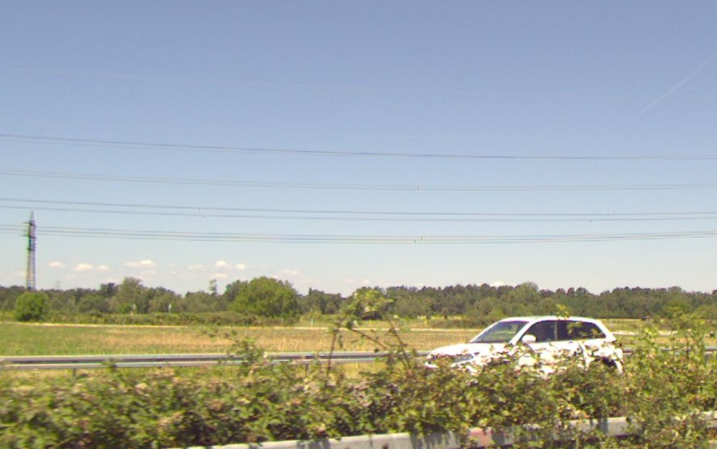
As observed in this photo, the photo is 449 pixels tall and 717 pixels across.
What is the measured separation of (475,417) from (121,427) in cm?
186

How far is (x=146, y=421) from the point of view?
12.5ft

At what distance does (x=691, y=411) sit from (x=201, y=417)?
292 cm

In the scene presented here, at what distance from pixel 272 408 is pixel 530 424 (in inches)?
57.5

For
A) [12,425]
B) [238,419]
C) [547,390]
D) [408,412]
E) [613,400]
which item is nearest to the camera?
[12,425]

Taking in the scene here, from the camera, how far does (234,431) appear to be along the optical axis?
414 cm

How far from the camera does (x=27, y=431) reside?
146 inches

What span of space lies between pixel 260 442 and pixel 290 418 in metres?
0.20

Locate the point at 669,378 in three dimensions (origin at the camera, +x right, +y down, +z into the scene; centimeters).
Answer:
(213, 100, 537)

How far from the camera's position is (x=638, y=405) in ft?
16.4

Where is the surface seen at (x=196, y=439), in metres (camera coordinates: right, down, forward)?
(-0.75, 0.97, 3.88)

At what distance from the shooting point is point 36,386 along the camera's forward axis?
3420 mm

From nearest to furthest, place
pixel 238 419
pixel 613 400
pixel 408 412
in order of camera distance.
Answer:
pixel 238 419, pixel 408 412, pixel 613 400

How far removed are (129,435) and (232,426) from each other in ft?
1.56

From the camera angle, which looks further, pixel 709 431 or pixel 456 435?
pixel 709 431

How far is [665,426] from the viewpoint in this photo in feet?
15.3

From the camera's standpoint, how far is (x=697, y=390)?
5350 mm

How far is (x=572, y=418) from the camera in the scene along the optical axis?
15.4 feet

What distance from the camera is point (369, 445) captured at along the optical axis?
13.8 ft

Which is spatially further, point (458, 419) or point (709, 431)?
point (709, 431)

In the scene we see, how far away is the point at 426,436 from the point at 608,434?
3.87 ft

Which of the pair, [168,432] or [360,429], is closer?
[168,432]

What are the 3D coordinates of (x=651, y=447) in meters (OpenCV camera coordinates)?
(1.77, 1.29, 4.73)
